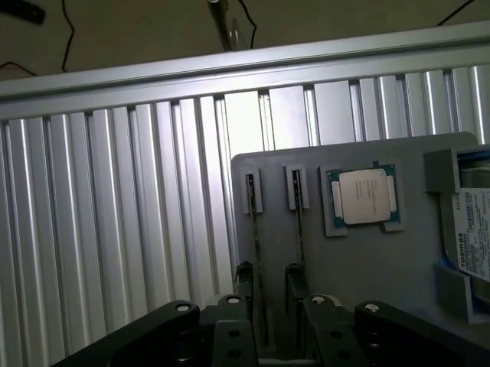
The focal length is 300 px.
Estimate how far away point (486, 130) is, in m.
0.254
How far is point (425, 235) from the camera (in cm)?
24.8
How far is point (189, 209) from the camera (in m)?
0.268
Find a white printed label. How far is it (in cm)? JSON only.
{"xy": [472, 202], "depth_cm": 20.3}
